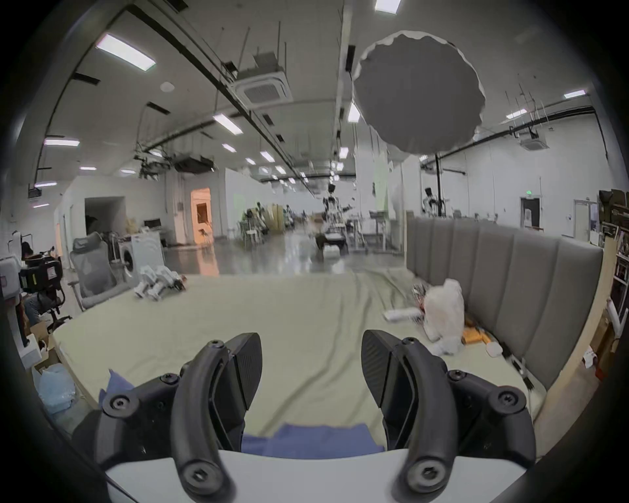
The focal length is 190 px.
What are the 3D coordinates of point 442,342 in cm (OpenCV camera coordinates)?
(36.5, 25.8, 41.0)

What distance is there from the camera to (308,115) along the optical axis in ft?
19.92

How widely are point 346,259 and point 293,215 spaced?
14.689 ft

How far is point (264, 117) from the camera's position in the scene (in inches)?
242.15

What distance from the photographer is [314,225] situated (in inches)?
286.10

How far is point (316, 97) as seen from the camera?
4.99m

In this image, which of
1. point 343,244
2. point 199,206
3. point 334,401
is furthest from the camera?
point 199,206

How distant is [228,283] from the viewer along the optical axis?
1.09 metres

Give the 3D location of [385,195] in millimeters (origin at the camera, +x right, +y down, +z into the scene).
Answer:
(1497, -1194, 3652)

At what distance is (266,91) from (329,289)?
3669 millimetres

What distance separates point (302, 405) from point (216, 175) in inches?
319.08

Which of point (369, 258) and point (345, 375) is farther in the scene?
point (369, 258)

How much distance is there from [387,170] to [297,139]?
557.9 cm

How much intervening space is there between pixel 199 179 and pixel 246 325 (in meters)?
8.13

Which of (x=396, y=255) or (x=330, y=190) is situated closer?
(x=396, y=255)

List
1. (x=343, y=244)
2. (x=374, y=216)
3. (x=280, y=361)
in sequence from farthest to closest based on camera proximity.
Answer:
(x=343, y=244), (x=374, y=216), (x=280, y=361)

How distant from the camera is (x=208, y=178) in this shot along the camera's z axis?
6497mm

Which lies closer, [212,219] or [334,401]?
[334,401]

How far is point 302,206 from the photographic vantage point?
743.7cm

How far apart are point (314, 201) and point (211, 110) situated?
5.32m

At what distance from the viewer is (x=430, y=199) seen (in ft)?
13.81

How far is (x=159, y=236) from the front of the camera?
2.30m

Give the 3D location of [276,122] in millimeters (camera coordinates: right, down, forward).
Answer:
(-1614, -5451, 6528)
